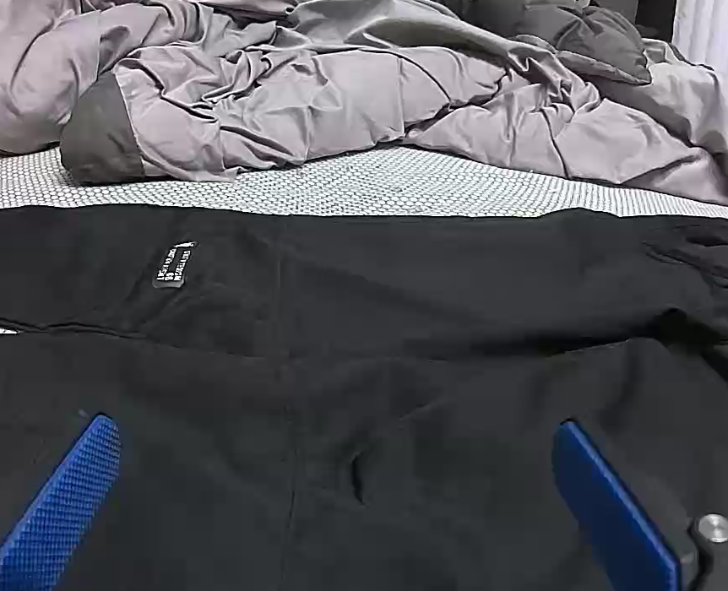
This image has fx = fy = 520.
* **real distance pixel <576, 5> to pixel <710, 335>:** 28 inches
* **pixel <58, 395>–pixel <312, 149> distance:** 16 inches
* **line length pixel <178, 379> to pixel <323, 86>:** 19 inches
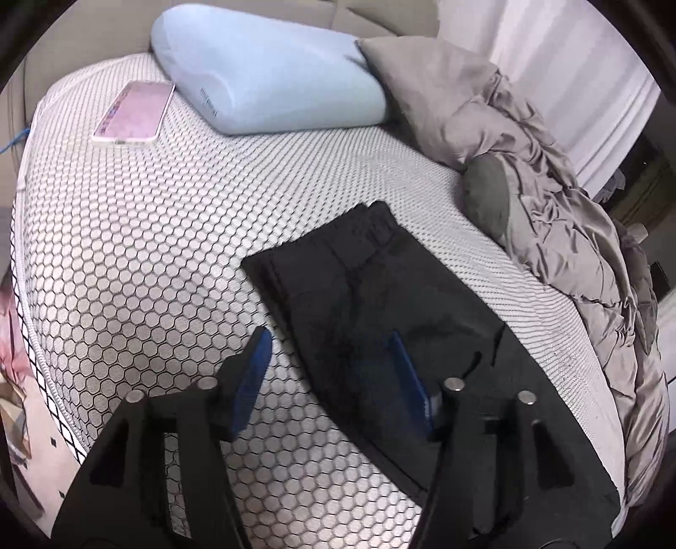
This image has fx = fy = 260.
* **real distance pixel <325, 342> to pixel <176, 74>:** 17 inches
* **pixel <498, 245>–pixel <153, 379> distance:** 20 inches
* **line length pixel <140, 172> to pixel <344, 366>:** 11 inches
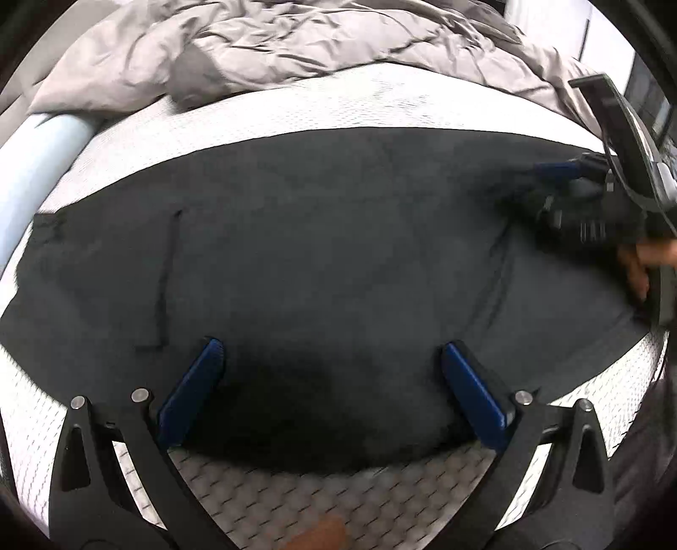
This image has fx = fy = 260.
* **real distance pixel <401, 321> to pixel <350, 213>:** 3 inches
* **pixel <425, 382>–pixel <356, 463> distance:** 2 inches
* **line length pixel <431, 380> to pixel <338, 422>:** 2 inches
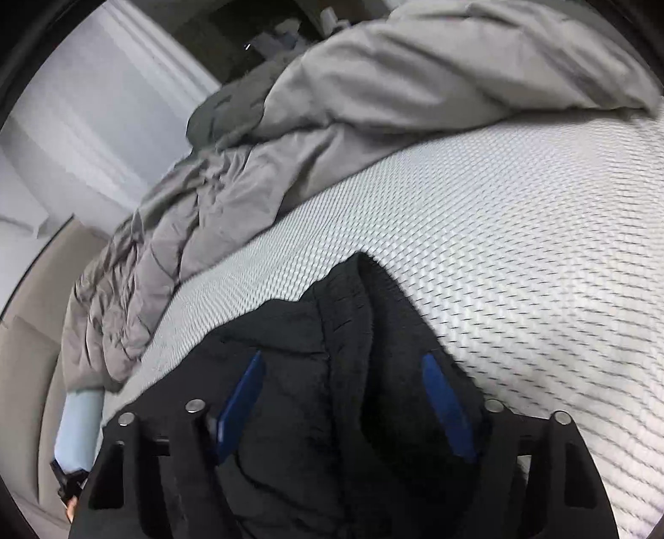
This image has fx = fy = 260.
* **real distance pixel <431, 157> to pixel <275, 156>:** 9 inches
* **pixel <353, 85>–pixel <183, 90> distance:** 54 inches
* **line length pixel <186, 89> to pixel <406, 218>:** 59 inches
